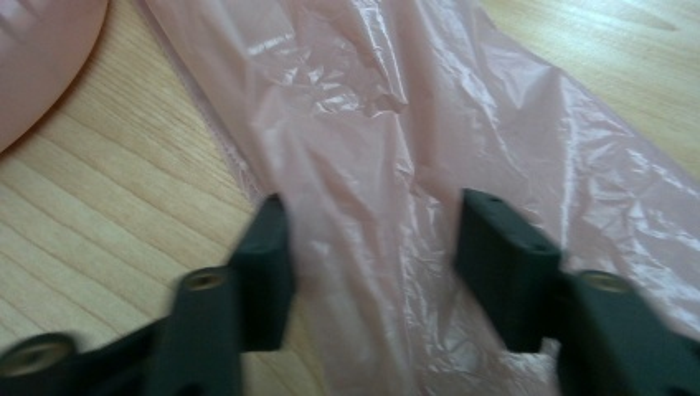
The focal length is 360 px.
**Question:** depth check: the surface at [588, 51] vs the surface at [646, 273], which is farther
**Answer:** The surface at [588, 51]

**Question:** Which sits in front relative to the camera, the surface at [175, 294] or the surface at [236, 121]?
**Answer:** The surface at [175, 294]

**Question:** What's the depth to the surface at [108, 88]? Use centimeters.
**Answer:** 13.1 centimetres

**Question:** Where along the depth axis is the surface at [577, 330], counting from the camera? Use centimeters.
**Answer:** 6.0 centimetres

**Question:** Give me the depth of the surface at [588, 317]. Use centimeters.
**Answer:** 5.7 centimetres

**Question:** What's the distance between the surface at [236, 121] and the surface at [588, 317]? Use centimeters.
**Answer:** 9.8 centimetres

